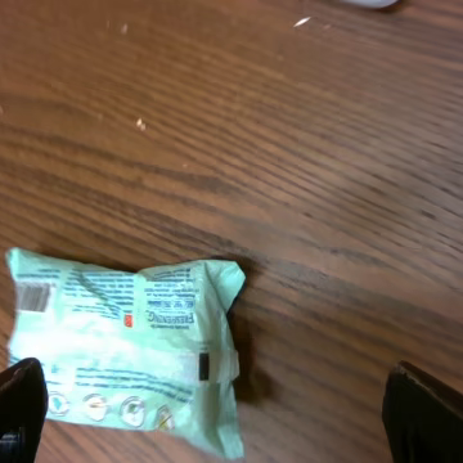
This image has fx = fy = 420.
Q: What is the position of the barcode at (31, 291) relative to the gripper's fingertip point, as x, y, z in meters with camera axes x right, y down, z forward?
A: (-0.082, -0.007, 0.095)
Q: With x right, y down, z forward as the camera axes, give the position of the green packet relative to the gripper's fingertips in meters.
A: (-0.038, 0.009, 0.081)
